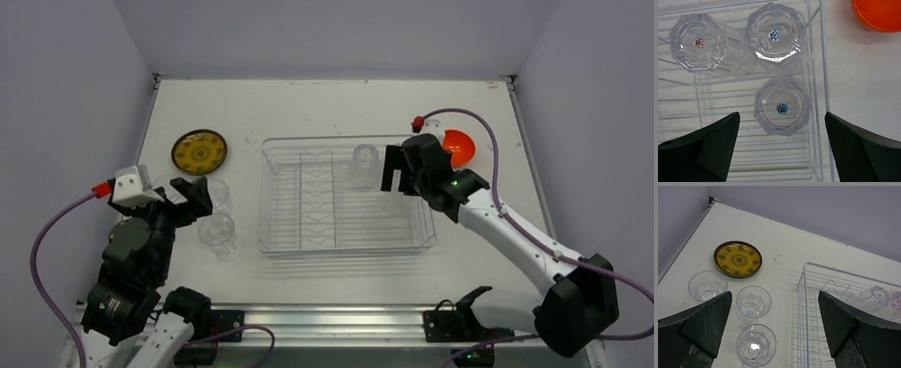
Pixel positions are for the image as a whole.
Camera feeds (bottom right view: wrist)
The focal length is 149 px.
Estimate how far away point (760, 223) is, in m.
0.650
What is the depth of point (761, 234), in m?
0.611
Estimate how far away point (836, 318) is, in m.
0.107
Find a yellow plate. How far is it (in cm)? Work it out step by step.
Pixel: (738, 259)
Edge pixels: (714, 259), (761, 259)
Span in the image = 761 - 714 = 47 px
Real span ~ 15.1 cm
Depth = focal length * real span / span in the image = 149 * 15.1 / 47 = 47.9 cm
